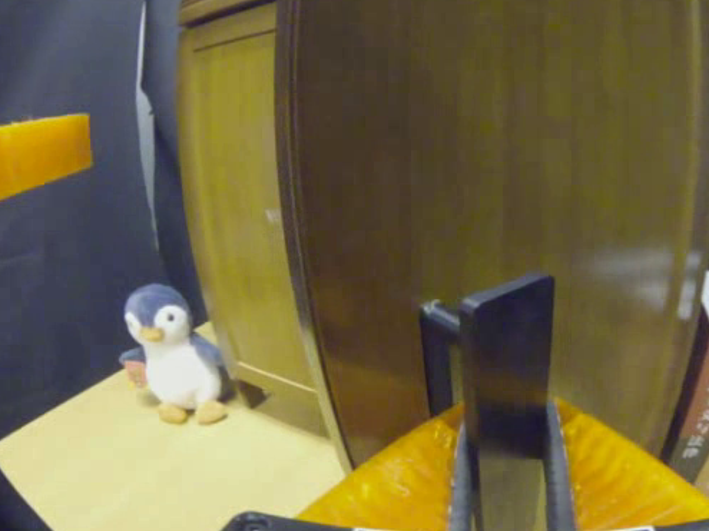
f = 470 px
Measured from the camera, the spot at pixel column 673, row 246 is 24.9 centimeters away.
The camera sees the spot at pixel column 439, row 169 at a depth of 14.5 centimeters.
From the spot at pixel column 439, row 169 to the spot at pixel column 394, row 281 it is 4.4 centimeters.
Comparing how far the spot at pixel column 600, row 341 and the spot at pixel column 169, row 401 are from the camera, the nearer is the spot at pixel column 600, row 341.
